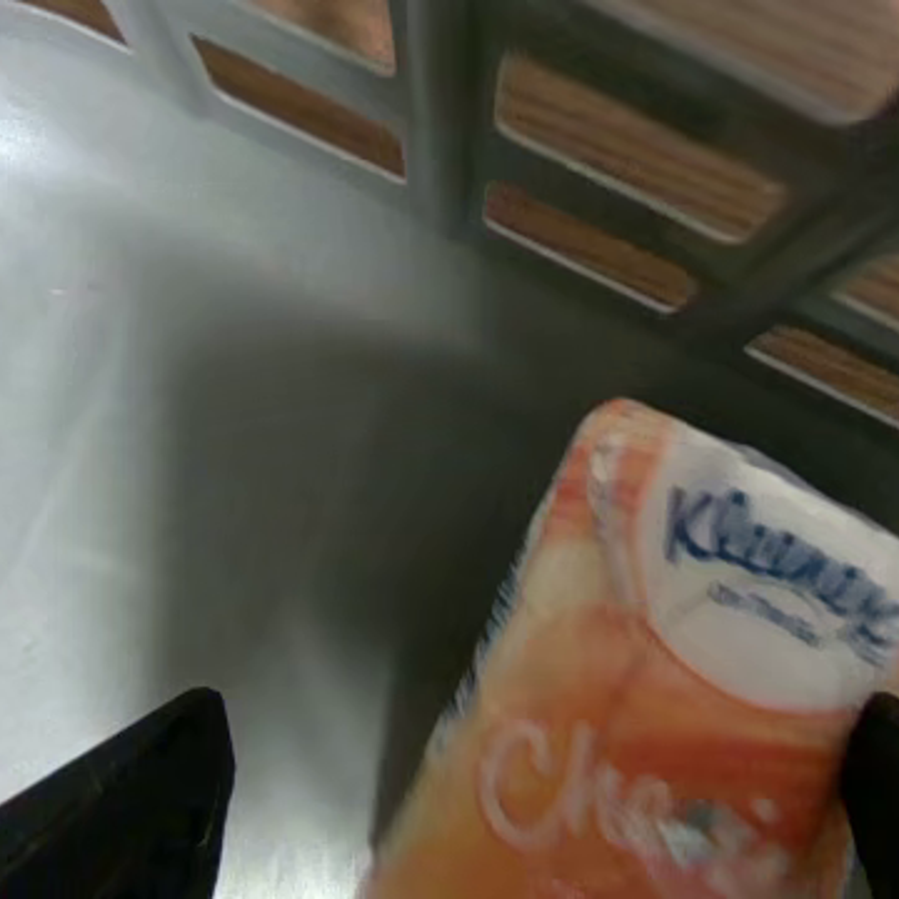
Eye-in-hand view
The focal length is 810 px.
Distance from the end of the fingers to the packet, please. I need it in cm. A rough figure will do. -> 3 centimetres.
